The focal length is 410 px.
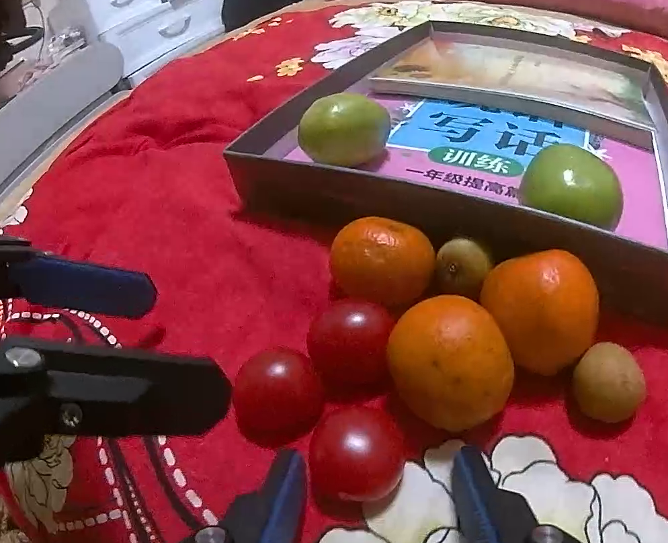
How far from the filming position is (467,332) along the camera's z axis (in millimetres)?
111

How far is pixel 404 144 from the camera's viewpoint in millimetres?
232

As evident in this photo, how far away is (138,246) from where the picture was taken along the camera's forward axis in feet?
0.713

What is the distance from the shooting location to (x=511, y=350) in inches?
4.72

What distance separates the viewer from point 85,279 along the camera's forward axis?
13.8cm

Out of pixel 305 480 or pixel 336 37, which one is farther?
pixel 336 37

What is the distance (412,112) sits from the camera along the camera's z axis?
10.33 inches

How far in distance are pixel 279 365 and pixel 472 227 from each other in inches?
3.36

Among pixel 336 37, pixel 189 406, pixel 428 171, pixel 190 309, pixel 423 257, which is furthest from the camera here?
pixel 336 37

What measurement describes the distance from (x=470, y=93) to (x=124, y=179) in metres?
0.260

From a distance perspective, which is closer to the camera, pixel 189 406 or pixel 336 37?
pixel 189 406

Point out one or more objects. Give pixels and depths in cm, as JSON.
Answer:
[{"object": "grey tray", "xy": [320, 196], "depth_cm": 18.4}]

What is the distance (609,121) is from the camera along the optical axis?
212mm

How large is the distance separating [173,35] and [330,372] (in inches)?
61.76

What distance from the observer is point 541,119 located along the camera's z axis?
23.6 centimetres

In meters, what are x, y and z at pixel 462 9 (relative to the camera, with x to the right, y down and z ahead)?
(0.156, -0.366, 0.459)

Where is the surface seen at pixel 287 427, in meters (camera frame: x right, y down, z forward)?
(-0.016, 0.051, 0.130)

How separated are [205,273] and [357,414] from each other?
0.354ft
